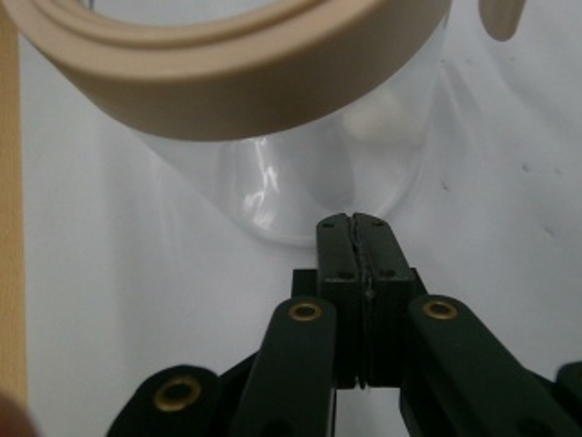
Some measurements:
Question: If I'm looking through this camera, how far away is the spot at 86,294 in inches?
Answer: 6.1

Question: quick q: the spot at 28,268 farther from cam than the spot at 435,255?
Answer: Yes.

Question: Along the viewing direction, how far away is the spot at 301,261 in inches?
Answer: 5.3

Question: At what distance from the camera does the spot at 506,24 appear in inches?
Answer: 4.5

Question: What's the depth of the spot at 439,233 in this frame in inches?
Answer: 5.1

